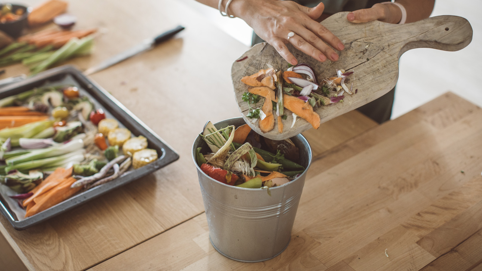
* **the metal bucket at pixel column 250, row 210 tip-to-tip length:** 19.7 centimetres.
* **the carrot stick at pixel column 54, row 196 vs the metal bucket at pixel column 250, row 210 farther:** The carrot stick.
